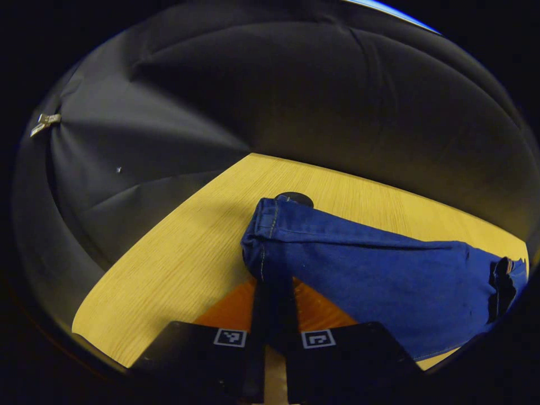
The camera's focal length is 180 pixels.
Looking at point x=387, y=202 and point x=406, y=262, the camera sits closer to point x=406, y=262.
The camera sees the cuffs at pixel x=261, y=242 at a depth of 7.2 in.
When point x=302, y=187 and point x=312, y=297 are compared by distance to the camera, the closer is point x=312, y=297.
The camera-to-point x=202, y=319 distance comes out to 2.9 in.
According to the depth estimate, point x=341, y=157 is 11.9 in from the camera.
